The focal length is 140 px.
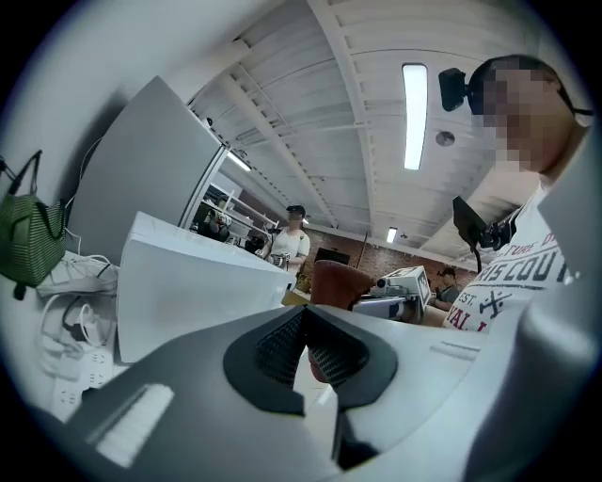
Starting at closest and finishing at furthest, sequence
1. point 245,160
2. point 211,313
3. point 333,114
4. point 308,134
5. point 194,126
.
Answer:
point 211,313 < point 194,126 < point 333,114 < point 308,134 < point 245,160

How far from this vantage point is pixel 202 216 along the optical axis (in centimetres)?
217.3

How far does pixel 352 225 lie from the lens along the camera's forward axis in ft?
15.125

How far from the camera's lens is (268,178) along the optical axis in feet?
12.790

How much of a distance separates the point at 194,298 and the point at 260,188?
453.9cm

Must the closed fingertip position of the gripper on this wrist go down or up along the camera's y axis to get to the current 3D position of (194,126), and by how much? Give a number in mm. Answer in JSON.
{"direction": "up", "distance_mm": 592}

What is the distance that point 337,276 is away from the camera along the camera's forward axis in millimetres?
180

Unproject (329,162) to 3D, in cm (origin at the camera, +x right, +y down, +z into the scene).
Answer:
(53.4, -144.9, 249.6)

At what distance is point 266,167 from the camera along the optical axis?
11.004 ft

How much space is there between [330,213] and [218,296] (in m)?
4.596

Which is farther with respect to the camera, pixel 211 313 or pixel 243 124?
pixel 243 124

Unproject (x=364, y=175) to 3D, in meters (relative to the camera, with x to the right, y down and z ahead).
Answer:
(1.205, -1.207, 2.472)

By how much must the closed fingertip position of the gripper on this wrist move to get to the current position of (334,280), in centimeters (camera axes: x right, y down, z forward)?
(3.5, 0.1, 6.9)

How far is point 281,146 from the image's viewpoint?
2361 mm

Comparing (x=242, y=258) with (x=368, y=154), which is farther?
(x=368, y=154)

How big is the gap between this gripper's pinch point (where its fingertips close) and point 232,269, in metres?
0.240

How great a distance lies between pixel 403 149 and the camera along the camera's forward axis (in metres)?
1.567

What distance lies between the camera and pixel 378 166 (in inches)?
82.53

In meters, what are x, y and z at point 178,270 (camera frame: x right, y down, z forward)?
(-0.206, 0.054, 0.191)

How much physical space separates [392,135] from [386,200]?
1688mm

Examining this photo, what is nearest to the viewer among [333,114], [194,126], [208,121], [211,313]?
[211,313]

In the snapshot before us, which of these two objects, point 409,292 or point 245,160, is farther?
point 245,160

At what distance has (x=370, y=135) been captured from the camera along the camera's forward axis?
1.603 meters

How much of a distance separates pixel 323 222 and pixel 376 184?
2487 millimetres

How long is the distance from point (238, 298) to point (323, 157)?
2.748 m

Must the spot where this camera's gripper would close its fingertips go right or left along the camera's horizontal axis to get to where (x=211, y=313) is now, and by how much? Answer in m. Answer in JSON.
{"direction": "left", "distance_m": 0.208}

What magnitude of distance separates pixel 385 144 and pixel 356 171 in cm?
83.7
